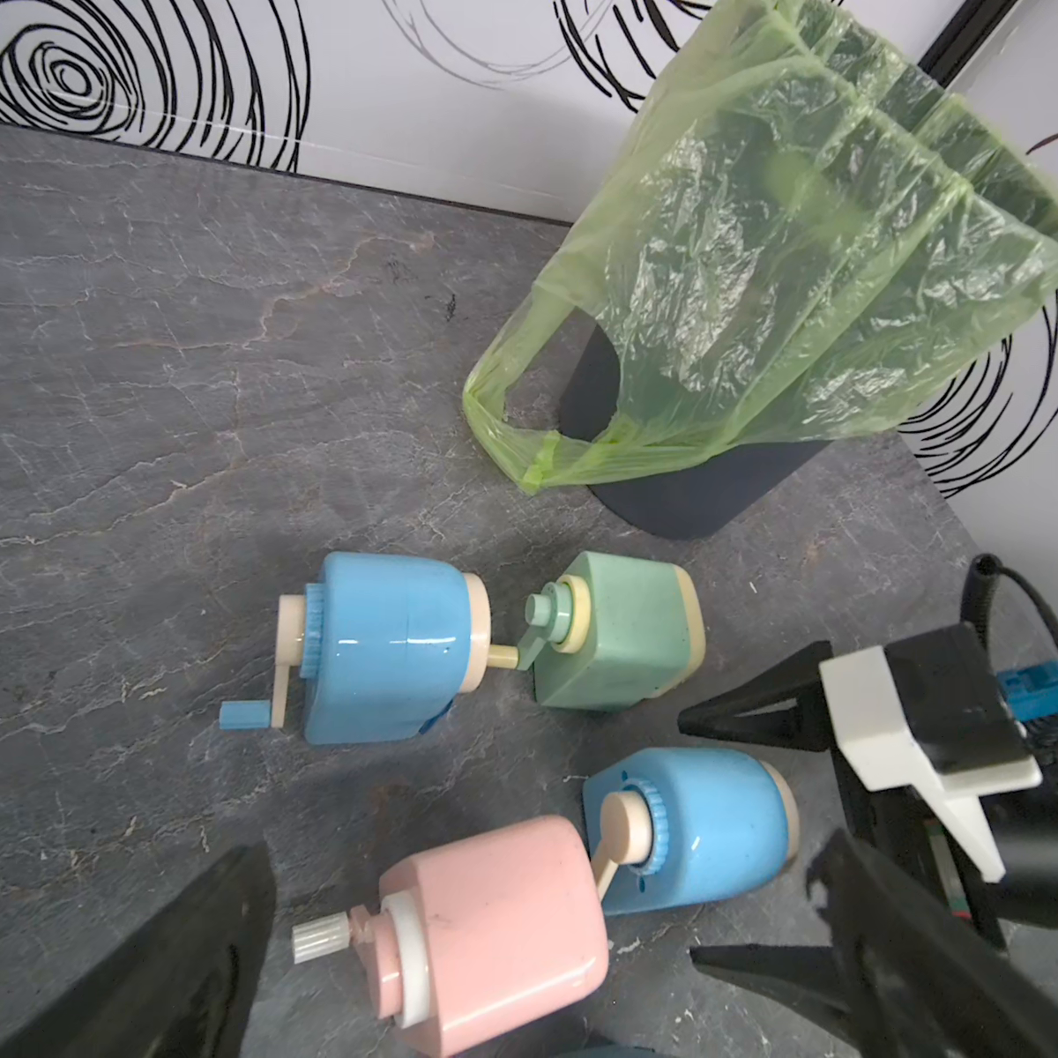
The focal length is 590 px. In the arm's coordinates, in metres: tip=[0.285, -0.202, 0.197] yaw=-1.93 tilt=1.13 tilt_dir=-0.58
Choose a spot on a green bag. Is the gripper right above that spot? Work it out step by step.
Green bag: at (815, 240)
Where the gripper would land: (382, 923)
Offset right in the image: about 0.108 m
Offset up in the image: about 0.214 m
Image right, in the arm's axes = (cos(yaw), sin(yaw)) = (cos(-1.93), sin(-1.93)) = (-0.352, -0.936)
Image up, in the arm's axes = (-sin(yaw), cos(yaw)) = (0.936, -0.352)
Move = offset right * image right + offset up * image up = 0.108 * (-0.352, -0.936) + 0.214 * (0.936, -0.352) = (0.162, -0.176) m
Goal = tip + move = (0.285, -0.202) + (0.162, -0.176) = (0.447, -0.378) m
Length of the move = sqrt(0.162^2 + (-0.176)^2) = 0.239 m
Lined up (within 0.02 m)? 0.239 >= 0.02, so no
